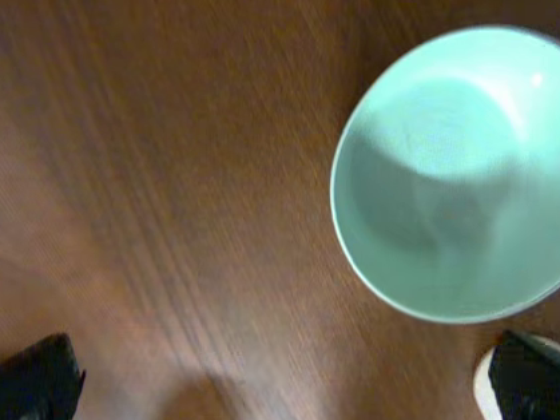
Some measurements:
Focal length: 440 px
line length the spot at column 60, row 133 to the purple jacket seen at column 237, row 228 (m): No purple jacket in this image
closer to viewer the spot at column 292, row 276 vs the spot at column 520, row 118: spot at column 520, row 118
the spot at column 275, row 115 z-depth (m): 0.21
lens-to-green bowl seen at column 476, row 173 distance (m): 0.22
